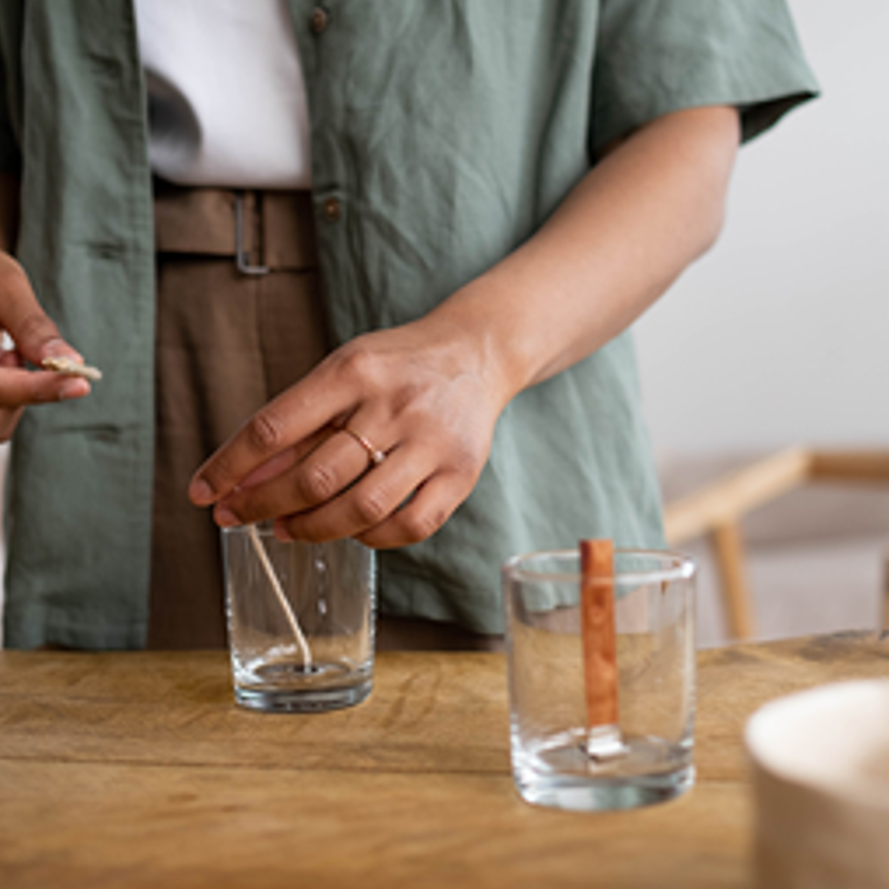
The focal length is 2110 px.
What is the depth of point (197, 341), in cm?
121.0
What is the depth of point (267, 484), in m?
0.941
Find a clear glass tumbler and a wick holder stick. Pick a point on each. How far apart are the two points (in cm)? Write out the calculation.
Clear glass tumbler: at (565, 687), depth ≈ 84.7 cm
Wick holder stick: at (600, 635), depth ≈ 83.7 cm
Offset across the image ≈ 2.6 cm
Depth offset = 84.7 − 83.7 = 1.0 cm
Distance = √(offset across the image² + depth offset²) = √(2.6² + 1.0²) = 2.8 cm
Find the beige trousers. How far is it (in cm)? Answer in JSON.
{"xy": [229, 386], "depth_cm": 121.0}
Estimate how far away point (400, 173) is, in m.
1.158
